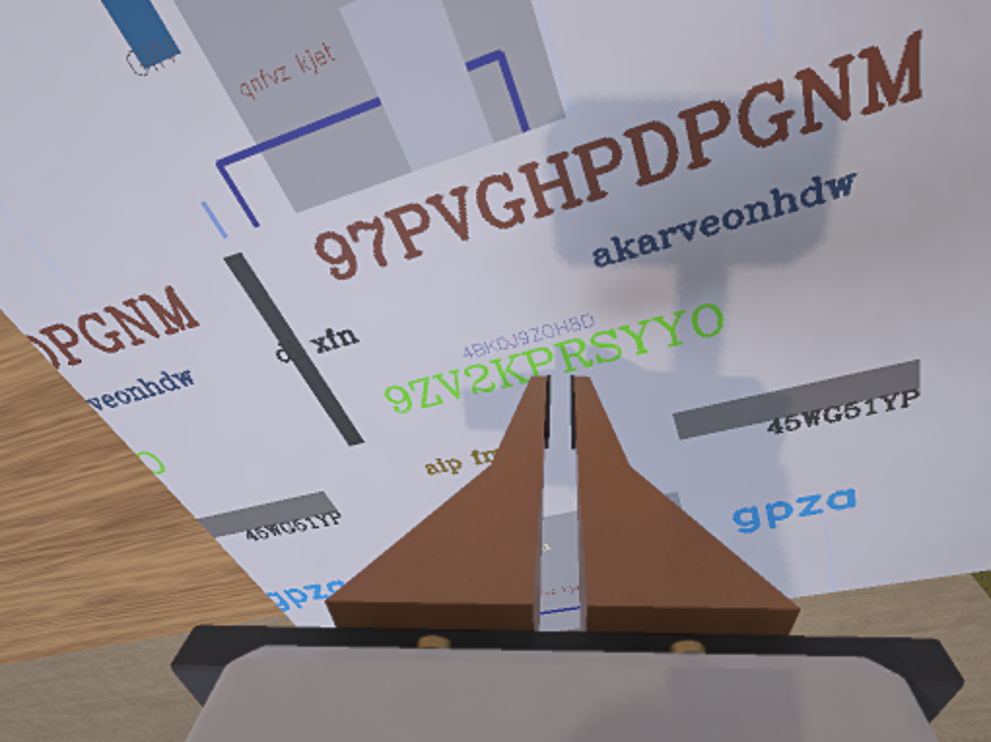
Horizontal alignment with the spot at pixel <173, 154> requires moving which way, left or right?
left
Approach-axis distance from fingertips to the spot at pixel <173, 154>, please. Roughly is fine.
4 centimeters
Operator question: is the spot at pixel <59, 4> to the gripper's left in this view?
yes
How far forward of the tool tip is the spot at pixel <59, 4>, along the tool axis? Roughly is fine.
4 centimeters
